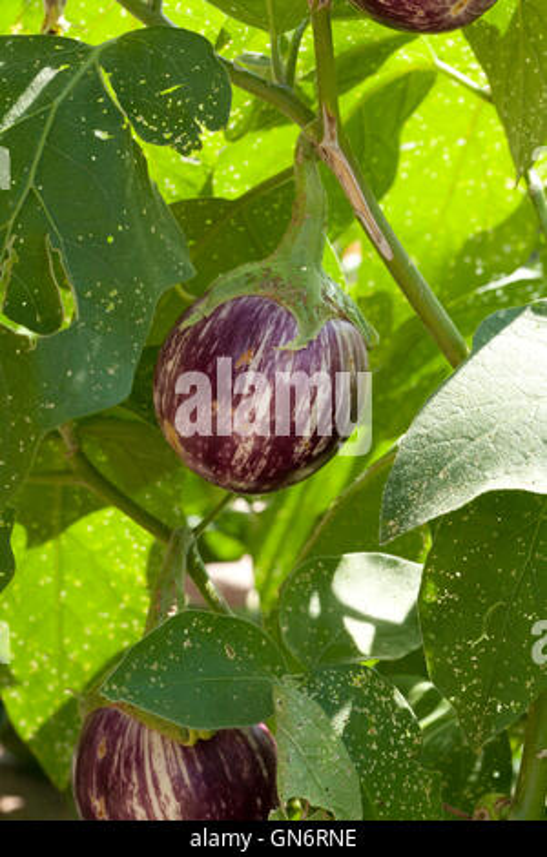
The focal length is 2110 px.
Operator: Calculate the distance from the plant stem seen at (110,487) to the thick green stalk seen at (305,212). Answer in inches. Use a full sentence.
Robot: The plant stem seen at (110,487) and the thick green stalk seen at (305,212) are 6.6 inches apart.
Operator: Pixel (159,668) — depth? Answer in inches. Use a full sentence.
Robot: The photo places pixel (159,668) at a depth of 27.9 inches.
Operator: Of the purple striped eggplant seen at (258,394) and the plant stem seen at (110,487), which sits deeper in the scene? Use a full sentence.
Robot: Given the purple striped eggplant seen at (258,394) and the plant stem seen at (110,487), the farther one from the lens is the plant stem.
